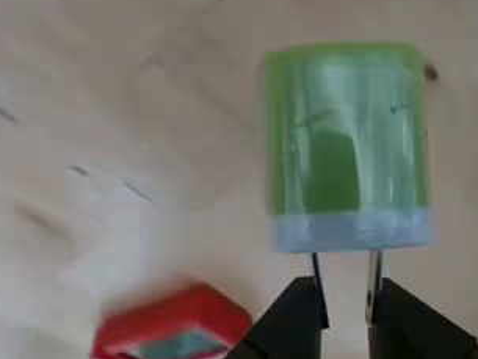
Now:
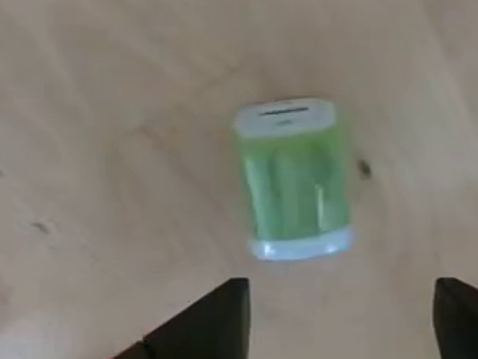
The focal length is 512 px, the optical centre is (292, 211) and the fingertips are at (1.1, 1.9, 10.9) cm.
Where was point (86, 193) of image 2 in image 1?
[113, 131]
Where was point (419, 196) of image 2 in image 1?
out of view
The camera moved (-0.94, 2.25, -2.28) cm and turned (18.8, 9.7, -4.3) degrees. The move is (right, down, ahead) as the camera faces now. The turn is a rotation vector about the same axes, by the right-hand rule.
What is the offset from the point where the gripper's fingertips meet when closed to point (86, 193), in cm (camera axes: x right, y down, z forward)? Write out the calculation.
In image 1: (113, 131)
Lens distortion: small
Corrected for the turn = (113, 131) rotated by (-18.8, -9.7, 4.3) degrees = (9, 283)
Shift in y = 283 − 193 = 90 px
Pixels from centre = 283 − 211 = 72 px
Depth = (focal length × move down − pixels from centre × move ahead) / shift = (512 × 2.25 − 72 × (-2.28)) / 90 = (1152 − (-164.16)) / 90 = 1316.16 / 90 = 14.6 cm
Right of the camera = (x − centre x) × depth / focal length = (86 − 292) × 14.6 / 512 = -5.9 cm
Down from the camera = (y − centre y) × depth / focal length = (193 − 211) × 14.6 / 512 = -0.5 cm
From the fingertips = (right, down, depth) − fingertips = (-5.9, -0.5, 14.6) − (1.1, 1.9, 10.9) = (-7.0, -2.4, 3.7) cm
Is that point where the fingertips would close? no
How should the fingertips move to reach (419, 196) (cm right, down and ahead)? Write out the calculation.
In image 1: out of view, so can't triangulate
Depth by eye ≈ 15.9 cm
Right of the camera = (x − centre x) × depth / focal length = (419 − 292) × 15.9 / 512 = 3.9 cm
Down from the camera = (y − centre y) × depth / focal length = (196 − 211) × 15.9 / 512 = -0.5 cm
From the fingertips = (right, down, depth) − fingertips = (3.9, -0.5, 15.9) − (1.1, 1.9, 10.9) = (2.8, -2.4, 5.0) cm
Is that point where the fingertips would close? no
